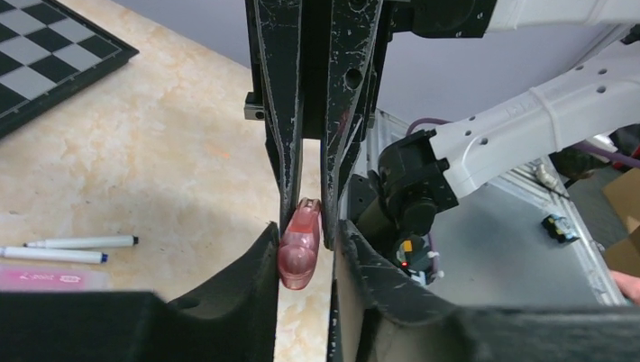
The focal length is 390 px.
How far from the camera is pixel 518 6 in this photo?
0.857 ft

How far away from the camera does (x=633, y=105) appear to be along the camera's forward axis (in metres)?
0.331

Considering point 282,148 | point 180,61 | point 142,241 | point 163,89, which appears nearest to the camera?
point 282,148

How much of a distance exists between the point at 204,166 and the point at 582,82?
390mm

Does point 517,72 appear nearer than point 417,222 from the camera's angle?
No

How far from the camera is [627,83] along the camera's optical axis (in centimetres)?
32.7

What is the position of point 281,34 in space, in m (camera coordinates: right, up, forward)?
(-0.017, 0.066, 0.174)

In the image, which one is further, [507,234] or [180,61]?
[507,234]

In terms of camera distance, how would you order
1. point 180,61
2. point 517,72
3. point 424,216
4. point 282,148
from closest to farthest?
point 282,148 < point 424,216 < point 180,61 < point 517,72

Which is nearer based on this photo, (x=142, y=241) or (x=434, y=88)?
(x=142, y=241)

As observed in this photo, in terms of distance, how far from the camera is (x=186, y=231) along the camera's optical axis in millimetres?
386

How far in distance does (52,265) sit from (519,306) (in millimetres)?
362

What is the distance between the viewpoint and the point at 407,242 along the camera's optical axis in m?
0.522

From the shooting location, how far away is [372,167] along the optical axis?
0.616 metres

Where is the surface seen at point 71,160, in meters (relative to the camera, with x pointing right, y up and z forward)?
(-0.244, 0.020, 0.373)

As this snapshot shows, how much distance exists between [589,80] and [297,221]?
1.101 feet

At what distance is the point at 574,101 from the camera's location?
34.4 centimetres

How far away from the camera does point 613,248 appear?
8.485 ft

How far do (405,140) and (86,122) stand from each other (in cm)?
34.3

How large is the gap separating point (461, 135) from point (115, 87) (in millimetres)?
398

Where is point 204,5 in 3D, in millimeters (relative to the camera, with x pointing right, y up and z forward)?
(-186, 282, 617)

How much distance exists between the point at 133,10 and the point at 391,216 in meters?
0.495

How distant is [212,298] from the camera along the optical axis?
0.077 metres
